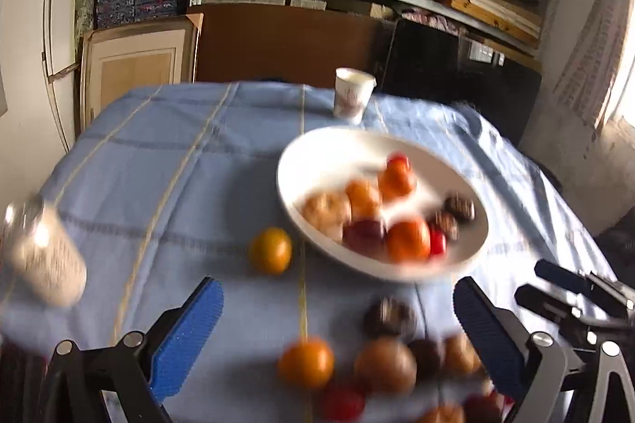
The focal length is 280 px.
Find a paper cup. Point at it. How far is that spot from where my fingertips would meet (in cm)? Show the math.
Where the fingertips would meet: at (337, 275), depth ≈ 13.1 cm
Paper cup: at (353, 86), depth ≈ 44.8 cm
Forward = object depth - fingertip depth = 44.8 - 13.1 = 31.7 cm
Right of the fingertips ≈ 2.7 cm
Down from the fingertips ≈ -22.9 cm
Distance = √(forward² + right² + down²) = √(31.7² + 2.7² + (-22.9)²) = 39.2 cm
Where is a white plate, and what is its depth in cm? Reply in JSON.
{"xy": [322, 159], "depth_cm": 35.8}
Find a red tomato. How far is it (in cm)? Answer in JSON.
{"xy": [437, 238], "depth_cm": 26.6}
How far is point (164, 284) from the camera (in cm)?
20.3
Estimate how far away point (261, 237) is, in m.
0.225
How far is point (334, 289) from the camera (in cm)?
23.9
